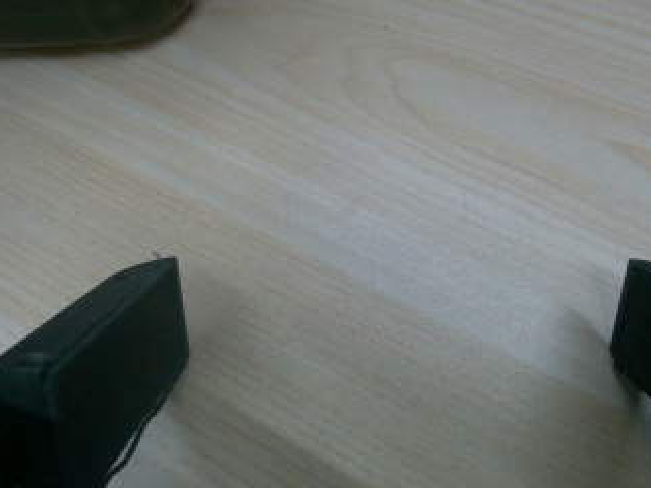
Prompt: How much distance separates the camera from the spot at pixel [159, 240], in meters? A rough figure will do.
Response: 0.11 m

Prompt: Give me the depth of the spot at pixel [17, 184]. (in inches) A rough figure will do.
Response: 5 in

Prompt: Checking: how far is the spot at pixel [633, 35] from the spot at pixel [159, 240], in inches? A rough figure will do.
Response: 6 in

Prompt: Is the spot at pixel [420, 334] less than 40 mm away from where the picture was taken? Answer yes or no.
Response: no

